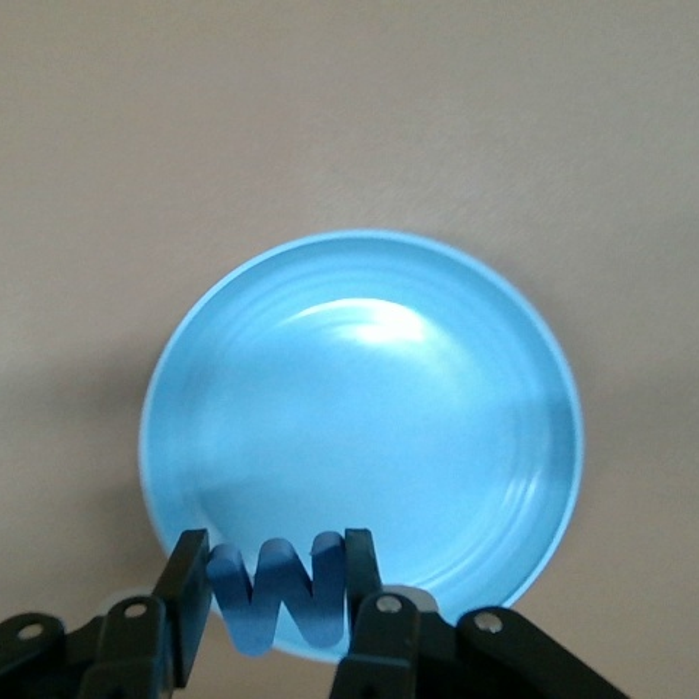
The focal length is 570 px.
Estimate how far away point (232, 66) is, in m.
0.264
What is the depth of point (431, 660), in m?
0.105
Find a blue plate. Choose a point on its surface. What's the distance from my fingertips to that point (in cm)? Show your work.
Where the fingertips would meet: at (276, 556), depth ~ 16.4 cm
Blue plate: at (363, 379), depth ~ 26.7 cm
Forward = object depth - fingertip depth = 26.7 - 16.4 = 10.3 cm
Right of the fingertips ~ 3.4 cm
Down from the fingertips ~ -4.7 cm
Distance = sqrt(forward**2 + right**2 + down**2) = sqrt(10.3**2 + 3.4**2 + (-4.7)**2) = 11.8 cm
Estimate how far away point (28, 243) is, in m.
0.270
